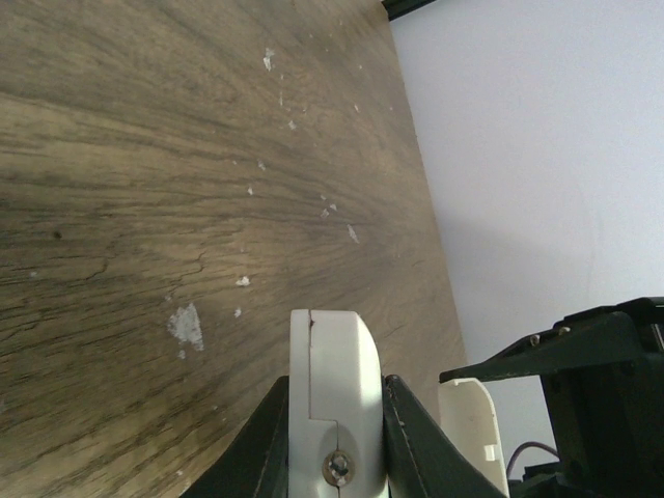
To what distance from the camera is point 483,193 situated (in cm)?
73.2

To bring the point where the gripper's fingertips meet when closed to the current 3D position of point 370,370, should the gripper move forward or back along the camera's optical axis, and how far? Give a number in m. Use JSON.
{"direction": "back", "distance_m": 0.020}

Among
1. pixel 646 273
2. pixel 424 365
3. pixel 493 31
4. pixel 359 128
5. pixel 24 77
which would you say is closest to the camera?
pixel 24 77

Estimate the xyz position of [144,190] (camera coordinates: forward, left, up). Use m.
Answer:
(0.156, 0.074, 0.024)

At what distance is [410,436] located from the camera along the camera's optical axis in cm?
6.3

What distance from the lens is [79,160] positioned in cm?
13.4

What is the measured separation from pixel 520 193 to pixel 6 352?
2.435ft

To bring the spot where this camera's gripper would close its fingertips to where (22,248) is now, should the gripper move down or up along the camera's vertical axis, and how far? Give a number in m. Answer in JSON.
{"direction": "up", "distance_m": 0.036}

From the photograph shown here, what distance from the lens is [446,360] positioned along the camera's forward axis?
22.17 inches

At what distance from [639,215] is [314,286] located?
63.7cm

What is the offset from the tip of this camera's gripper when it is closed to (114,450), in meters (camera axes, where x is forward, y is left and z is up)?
(0.029, 0.069, -0.026)

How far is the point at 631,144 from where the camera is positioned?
2.119 ft

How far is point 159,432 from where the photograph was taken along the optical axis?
0.139 metres

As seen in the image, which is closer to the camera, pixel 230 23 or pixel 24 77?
pixel 24 77

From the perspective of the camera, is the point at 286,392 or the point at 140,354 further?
the point at 140,354

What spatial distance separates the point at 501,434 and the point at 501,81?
639mm

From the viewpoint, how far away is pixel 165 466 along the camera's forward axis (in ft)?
0.453

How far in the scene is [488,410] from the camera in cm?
15.3

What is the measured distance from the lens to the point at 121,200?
146 millimetres

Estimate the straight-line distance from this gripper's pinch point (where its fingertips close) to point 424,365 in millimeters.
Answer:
389

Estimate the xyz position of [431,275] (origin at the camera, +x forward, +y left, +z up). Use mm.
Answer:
(592, -138, -33)

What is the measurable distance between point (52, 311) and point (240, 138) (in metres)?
0.137

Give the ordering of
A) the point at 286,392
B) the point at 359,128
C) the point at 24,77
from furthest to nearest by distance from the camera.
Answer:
the point at 359,128, the point at 24,77, the point at 286,392

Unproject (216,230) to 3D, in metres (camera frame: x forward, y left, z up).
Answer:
(0.189, 0.056, 0.010)

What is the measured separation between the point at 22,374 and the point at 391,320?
31.4cm

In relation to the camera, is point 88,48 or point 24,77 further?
point 88,48

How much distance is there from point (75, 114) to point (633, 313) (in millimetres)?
237
